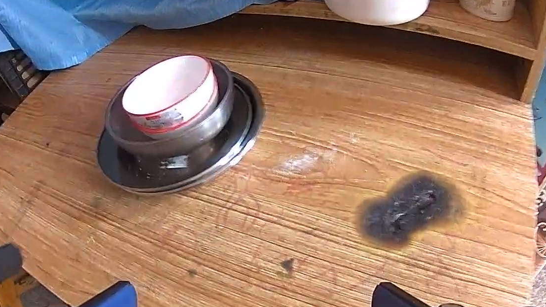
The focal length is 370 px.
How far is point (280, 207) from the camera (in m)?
0.299
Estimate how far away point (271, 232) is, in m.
0.288
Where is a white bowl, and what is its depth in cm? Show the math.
Location: (176, 89)
Endpoints: (130, 119), (212, 69)
Size in pixels = sqrt((212 - 130)^2 + (119 - 69)^2) = 96 px
True size ≈ 8.3 cm
Depth = focal length * true size / size in pixels = 370 * 8.3 / 96 = 32.0 cm
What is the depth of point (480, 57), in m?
0.358
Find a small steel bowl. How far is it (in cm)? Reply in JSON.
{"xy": [120, 127], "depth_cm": 31.3}
